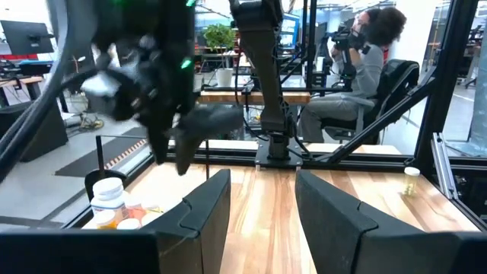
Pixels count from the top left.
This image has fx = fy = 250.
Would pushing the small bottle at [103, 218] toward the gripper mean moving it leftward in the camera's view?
No.
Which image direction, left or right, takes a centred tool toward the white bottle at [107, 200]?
Left.
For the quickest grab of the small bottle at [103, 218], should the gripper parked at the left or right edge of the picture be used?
Left.
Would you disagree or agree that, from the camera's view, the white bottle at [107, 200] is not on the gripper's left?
Disagree.
